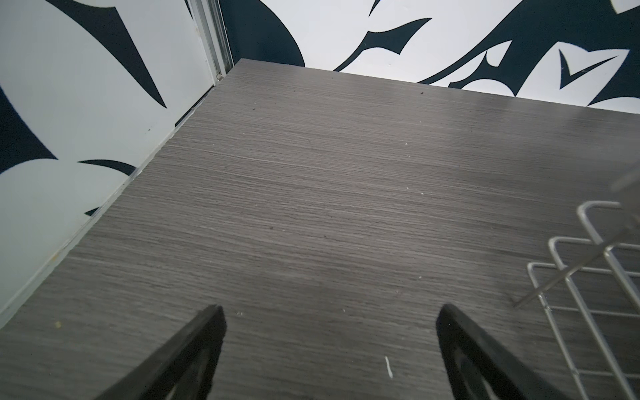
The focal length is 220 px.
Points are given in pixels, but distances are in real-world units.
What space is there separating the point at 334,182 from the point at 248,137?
0.121m

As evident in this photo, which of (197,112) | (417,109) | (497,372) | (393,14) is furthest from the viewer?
(393,14)

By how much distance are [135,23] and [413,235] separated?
0.387 metres

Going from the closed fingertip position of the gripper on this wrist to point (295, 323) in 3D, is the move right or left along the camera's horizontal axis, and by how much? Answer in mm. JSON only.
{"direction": "left", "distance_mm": 22}

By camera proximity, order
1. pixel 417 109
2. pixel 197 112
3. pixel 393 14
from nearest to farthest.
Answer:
pixel 197 112 < pixel 417 109 < pixel 393 14

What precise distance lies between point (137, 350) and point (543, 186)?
381mm

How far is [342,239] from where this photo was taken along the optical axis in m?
0.189

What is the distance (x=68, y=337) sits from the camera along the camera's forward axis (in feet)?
0.460

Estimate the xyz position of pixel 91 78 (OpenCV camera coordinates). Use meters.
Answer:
(-0.247, -0.109, 0.232)

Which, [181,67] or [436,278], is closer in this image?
[436,278]

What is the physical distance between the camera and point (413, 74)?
15.79 inches

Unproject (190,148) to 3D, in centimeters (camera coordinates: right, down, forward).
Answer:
(-15.5, -4.4, 25.0)

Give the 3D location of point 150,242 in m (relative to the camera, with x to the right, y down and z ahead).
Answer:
(-0.145, 0.039, 0.181)

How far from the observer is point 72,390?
4.94 inches

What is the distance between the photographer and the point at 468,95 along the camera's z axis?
0.363 m

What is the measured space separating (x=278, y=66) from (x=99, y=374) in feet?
1.297

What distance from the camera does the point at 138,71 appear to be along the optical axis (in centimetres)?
28.0

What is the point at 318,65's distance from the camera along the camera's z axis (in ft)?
1.354

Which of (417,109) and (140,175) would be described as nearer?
(140,175)

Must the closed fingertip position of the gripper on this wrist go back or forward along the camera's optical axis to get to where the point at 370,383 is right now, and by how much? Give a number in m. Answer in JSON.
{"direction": "forward", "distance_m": 0.038}

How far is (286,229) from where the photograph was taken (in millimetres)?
193

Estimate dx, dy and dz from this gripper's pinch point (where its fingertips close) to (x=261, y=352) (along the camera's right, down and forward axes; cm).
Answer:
(-4.1, 4.3, 4.5)

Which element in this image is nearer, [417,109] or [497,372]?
[497,372]

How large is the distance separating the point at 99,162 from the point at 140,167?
0.168ft

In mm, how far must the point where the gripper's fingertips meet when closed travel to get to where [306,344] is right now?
64

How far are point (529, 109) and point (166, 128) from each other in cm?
55.7

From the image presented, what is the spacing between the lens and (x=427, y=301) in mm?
161
